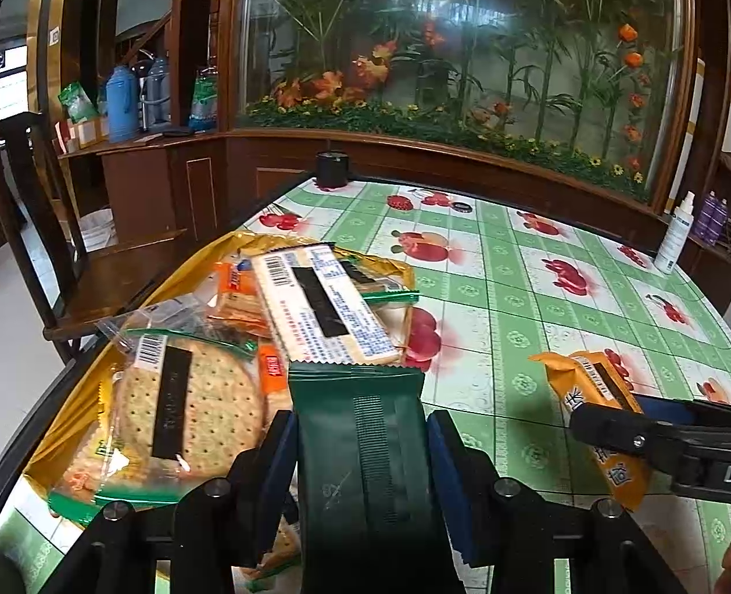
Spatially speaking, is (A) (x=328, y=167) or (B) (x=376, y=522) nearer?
(B) (x=376, y=522)

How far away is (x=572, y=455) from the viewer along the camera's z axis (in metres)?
0.206

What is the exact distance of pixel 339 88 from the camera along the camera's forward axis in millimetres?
1149

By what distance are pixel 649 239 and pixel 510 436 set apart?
1.471 metres

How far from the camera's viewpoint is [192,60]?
1.131m

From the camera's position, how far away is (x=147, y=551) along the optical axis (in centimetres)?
5.7

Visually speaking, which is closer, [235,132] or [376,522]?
[376,522]

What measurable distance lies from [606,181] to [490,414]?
1.348 m

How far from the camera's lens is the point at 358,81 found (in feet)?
3.695

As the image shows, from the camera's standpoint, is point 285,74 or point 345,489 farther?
point 285,74

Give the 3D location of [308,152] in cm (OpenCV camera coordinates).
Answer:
(-20.8, -54.1, 125.5)

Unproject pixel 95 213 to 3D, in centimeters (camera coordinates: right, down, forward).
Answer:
(-144.3, -48.7, 149.0)

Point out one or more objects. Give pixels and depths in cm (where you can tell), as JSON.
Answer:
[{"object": "white spray bottle", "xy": [676, 235]}, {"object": "wooden chair", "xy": [31, 206]}, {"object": "gold tray", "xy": [59, 427]}, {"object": "table", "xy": [553, 306], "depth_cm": 36.4}, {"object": "dark green snack packet", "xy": [368, 485], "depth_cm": 10.2}, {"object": "small black pot", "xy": [333, 168], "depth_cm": 59.5}]

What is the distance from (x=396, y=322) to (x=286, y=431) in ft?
0.502

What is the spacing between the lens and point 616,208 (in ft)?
3.706

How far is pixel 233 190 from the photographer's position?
4.528 ft

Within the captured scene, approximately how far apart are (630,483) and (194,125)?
1.621 m

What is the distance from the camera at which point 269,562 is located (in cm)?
12.8
